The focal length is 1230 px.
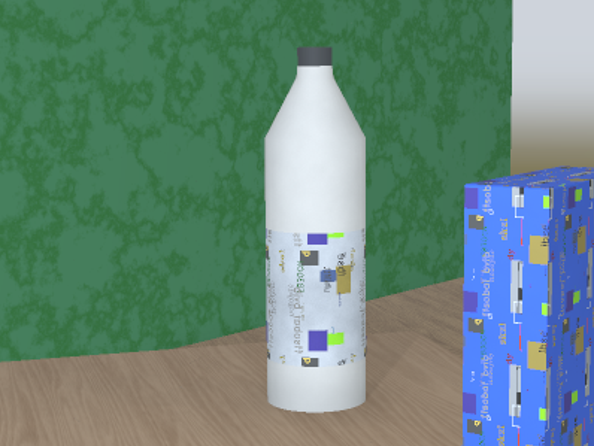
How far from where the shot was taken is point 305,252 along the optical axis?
104.0 cm

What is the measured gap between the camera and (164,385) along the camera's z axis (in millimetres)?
1151

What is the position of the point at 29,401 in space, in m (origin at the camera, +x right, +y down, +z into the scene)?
(-0.237, 0.159, 1.103)

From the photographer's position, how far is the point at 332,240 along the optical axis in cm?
103.9

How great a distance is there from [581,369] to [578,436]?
4.5 cm

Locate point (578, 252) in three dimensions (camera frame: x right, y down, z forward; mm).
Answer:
(181, 19, 783)

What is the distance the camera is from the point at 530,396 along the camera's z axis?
2.496 feet

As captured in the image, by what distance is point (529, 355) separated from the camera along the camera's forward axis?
29.86 inches

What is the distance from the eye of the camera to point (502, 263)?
76.2cm

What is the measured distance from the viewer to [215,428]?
1014 mm

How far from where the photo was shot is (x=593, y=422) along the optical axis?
82.6 cm

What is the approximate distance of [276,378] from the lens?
3.513 ft

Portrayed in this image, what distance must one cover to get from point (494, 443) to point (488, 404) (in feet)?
0.083

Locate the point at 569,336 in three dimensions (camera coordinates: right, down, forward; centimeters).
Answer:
(17.4, 7.3, 78.0)
